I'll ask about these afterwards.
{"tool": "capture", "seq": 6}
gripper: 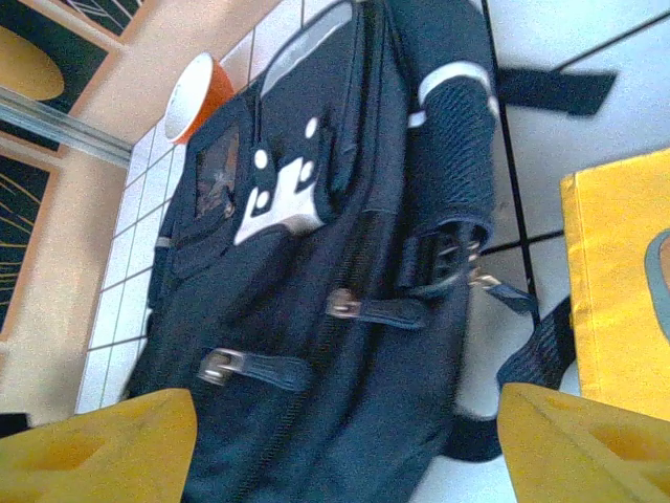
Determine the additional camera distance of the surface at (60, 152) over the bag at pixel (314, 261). 0.587 m
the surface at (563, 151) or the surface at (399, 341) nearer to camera The surface at (399, 341)
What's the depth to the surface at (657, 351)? 0.163 m
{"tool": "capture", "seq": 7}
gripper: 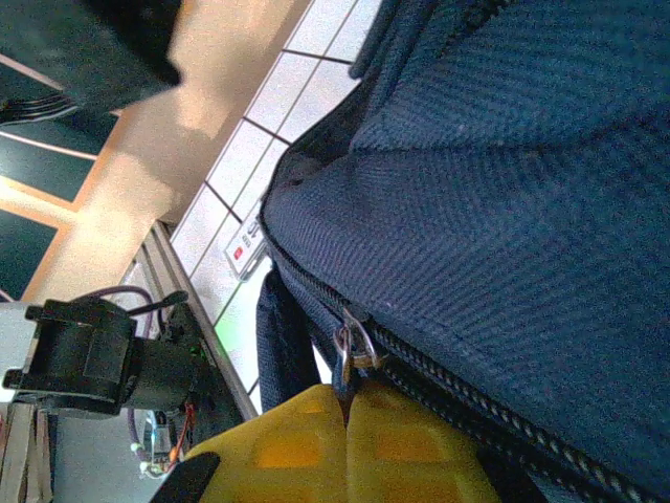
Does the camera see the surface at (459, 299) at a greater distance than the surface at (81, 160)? No
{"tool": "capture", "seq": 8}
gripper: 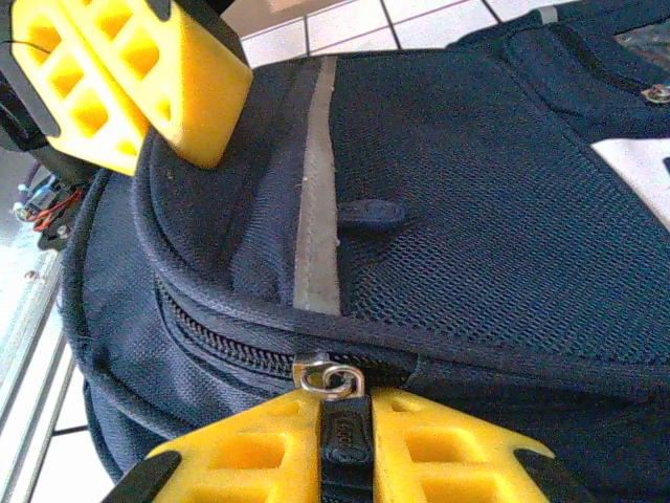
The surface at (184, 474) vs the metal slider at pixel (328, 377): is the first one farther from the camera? No
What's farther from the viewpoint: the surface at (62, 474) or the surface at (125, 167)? The surface at (62, 474)
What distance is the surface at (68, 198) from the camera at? 0.421 m
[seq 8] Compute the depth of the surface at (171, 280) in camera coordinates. 0.085 m
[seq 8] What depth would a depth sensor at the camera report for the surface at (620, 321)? 0.106 m
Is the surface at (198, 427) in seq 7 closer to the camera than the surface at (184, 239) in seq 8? No
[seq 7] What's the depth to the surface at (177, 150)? 0.609 m
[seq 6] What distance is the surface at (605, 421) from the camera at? 0.071 m
